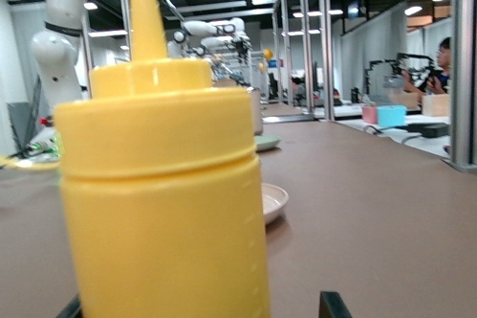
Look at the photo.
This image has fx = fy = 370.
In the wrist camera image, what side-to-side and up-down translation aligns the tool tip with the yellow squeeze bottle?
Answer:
9 mm to the left, then 62 mm up
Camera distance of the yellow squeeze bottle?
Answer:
94 mm
